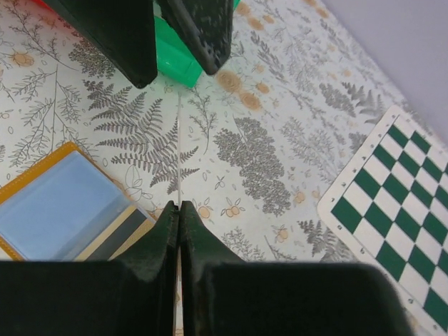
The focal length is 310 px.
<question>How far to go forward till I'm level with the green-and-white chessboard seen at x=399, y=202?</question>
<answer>15.6 cm</answer>
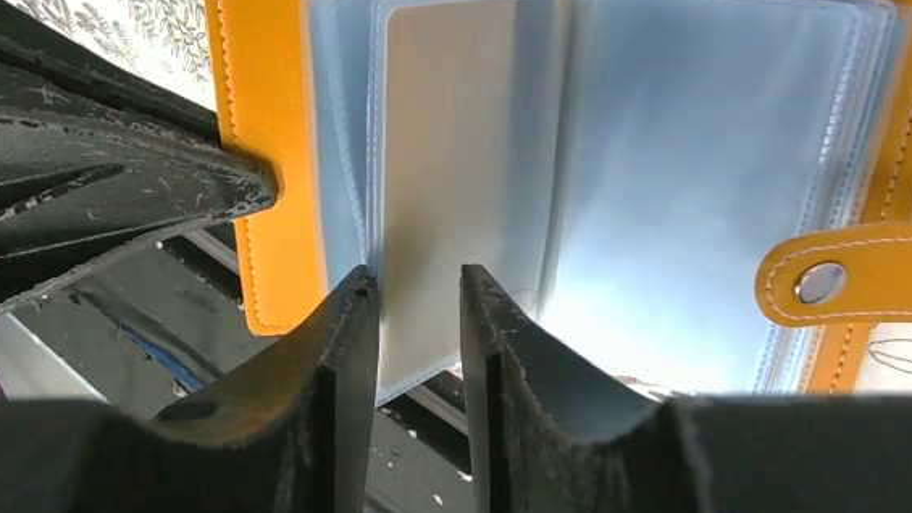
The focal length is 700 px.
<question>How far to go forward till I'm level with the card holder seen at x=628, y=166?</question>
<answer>2.7 cm</answer>
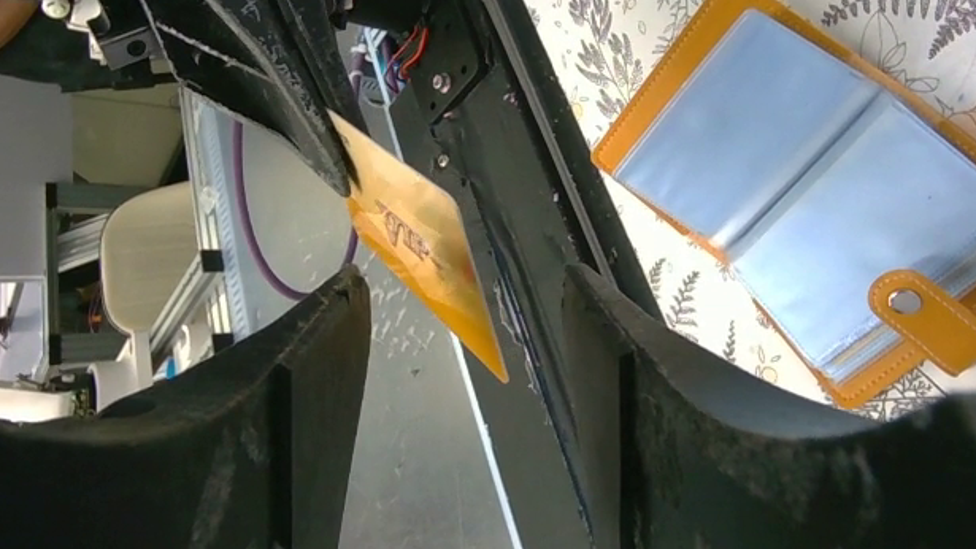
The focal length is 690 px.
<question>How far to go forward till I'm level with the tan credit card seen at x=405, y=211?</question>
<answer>2.0 cm</answer>
